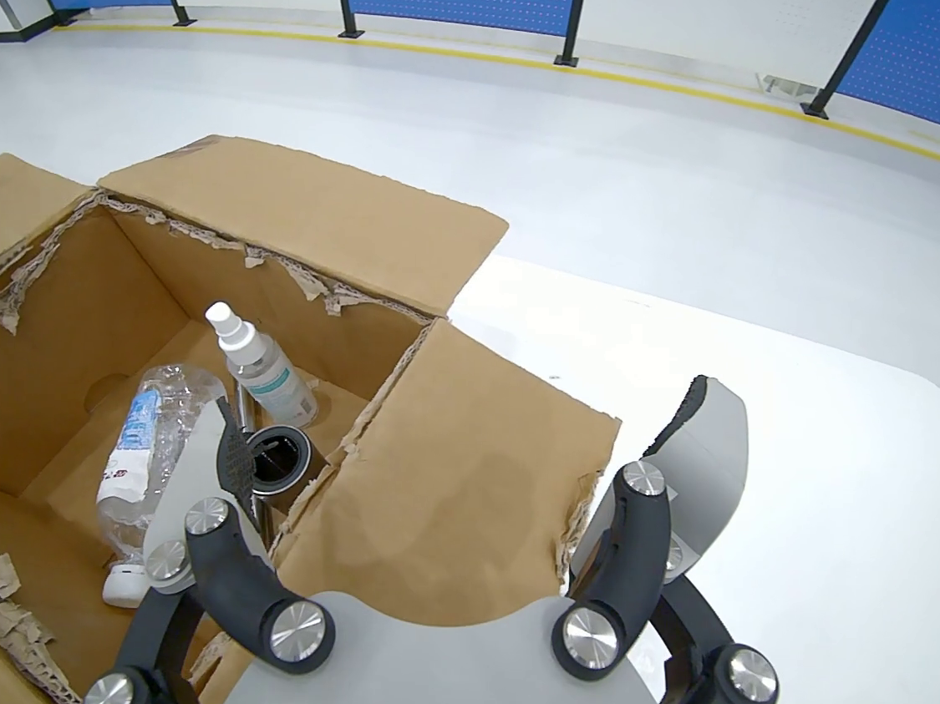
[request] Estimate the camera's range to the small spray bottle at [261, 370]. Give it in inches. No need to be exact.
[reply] About 12 inches.
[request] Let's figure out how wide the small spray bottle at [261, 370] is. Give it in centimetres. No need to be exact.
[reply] About 4 centimetres.
